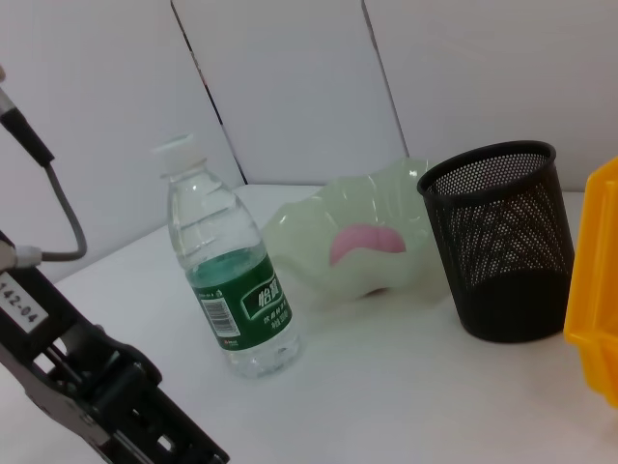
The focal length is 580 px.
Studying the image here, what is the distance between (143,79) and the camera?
891 mm

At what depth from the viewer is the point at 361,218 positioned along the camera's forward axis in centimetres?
59.8

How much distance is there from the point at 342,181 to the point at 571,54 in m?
0.244

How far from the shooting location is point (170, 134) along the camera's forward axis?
3.039 ft

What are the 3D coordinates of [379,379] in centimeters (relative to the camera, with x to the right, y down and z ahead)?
(4.1, 9.4, 37.8)

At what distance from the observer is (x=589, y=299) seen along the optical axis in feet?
0.835

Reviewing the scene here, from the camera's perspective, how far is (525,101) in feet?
1.740

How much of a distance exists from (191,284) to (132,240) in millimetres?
539

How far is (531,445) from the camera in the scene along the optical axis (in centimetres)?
28.9

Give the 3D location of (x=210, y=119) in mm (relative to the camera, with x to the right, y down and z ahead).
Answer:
(-173, -188, 962)

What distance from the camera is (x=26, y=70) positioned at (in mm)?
795

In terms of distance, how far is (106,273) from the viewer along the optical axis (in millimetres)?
794

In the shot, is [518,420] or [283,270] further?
[283,270]

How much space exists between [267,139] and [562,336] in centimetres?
61.1

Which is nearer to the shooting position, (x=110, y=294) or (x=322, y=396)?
(x=322, y=396)

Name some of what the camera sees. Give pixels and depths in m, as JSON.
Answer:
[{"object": "peach", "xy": [366, 243], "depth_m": 0.468}]

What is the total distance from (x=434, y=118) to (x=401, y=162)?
6.7 cm

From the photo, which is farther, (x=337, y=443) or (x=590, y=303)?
(x=337, y=443)
